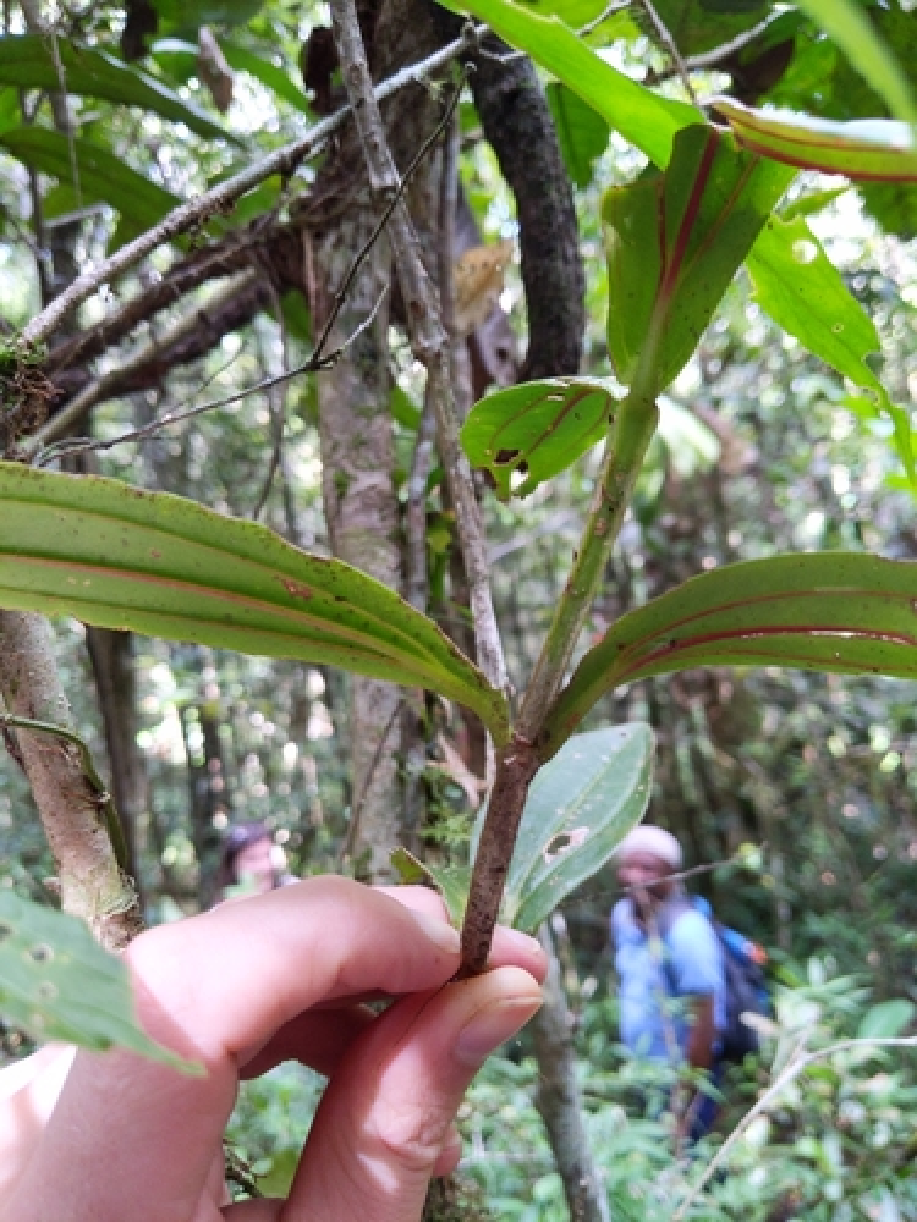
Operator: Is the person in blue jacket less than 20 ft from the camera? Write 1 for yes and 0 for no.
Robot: 1
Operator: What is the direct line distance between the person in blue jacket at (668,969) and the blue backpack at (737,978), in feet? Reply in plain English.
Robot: The blue backpack at (737,978) lies at a distance from the person in blue jacket at (668,969) of about 1 ft.
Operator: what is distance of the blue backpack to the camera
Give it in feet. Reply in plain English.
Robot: The blue backpack lies at roughly 12 ft from the camera.
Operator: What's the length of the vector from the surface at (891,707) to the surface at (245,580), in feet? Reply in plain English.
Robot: A string stretched from the surface at (891,707) to the surface at (245,580) would measure 15 ft.
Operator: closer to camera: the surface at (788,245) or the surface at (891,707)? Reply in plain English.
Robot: Looking at the surface at (788,245) and the surface at (891,707), the camera sits closer to the surface at (788,245).
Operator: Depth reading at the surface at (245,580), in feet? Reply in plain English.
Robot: The surface at (245,580) is at a depth of 3 ft.
